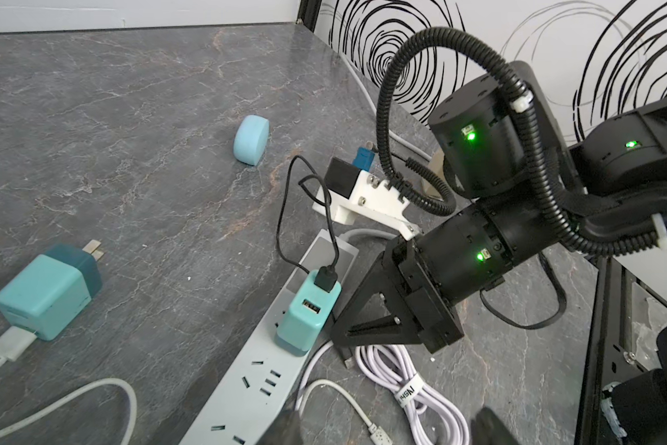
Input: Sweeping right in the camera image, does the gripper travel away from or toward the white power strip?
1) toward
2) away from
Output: 2)
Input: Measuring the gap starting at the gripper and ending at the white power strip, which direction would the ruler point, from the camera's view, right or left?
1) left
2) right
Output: 1)
